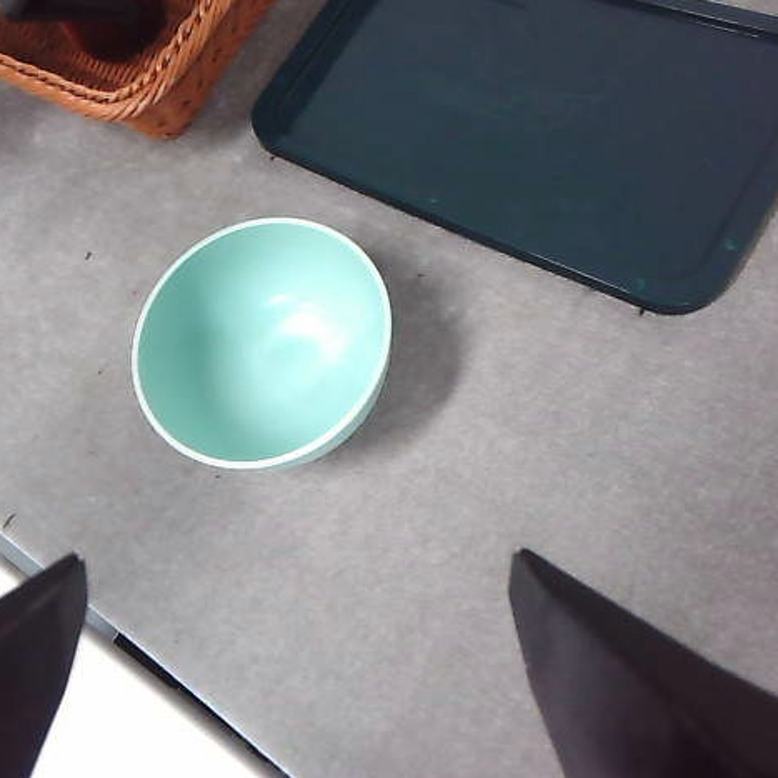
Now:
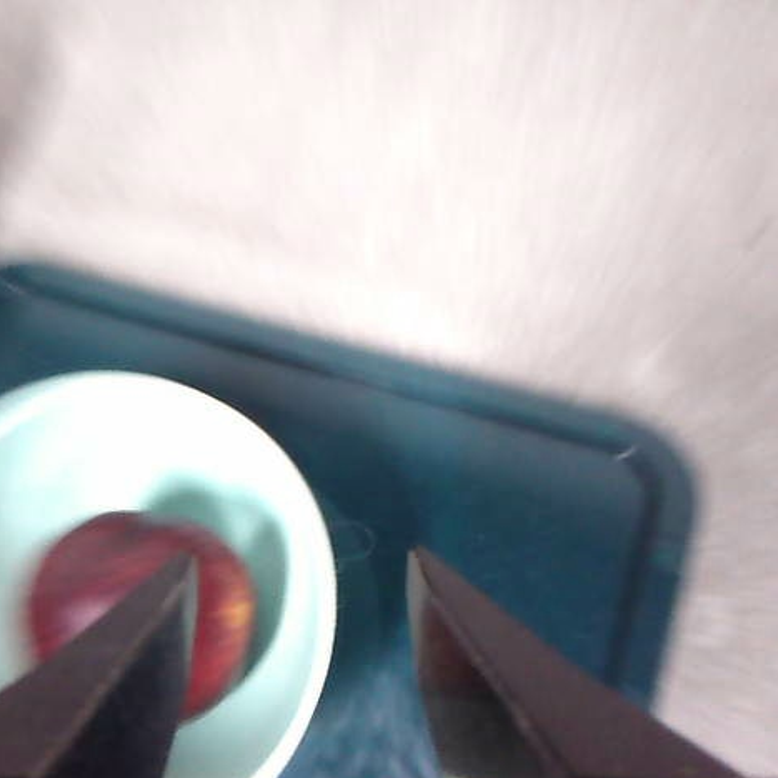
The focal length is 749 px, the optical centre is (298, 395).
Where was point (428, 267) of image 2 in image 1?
out of view
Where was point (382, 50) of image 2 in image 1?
out of view
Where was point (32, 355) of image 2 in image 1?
out of view
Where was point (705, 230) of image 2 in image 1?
out of view
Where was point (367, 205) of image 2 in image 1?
out of view
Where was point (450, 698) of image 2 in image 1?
on the gripper
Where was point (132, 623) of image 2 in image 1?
on the gripper
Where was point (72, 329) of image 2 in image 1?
out of view
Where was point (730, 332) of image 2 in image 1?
out of view
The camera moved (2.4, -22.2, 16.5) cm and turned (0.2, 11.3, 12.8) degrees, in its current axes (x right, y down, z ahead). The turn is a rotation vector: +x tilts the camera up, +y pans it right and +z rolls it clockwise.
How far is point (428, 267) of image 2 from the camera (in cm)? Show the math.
Match in image 1: out of view, so can't triangulate
Depth by eye ≈ 26.2 cm
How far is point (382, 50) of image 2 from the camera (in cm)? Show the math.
Match in image 1: out of view, so can't triangulate
Depth by eye ≈ 28.9 cm
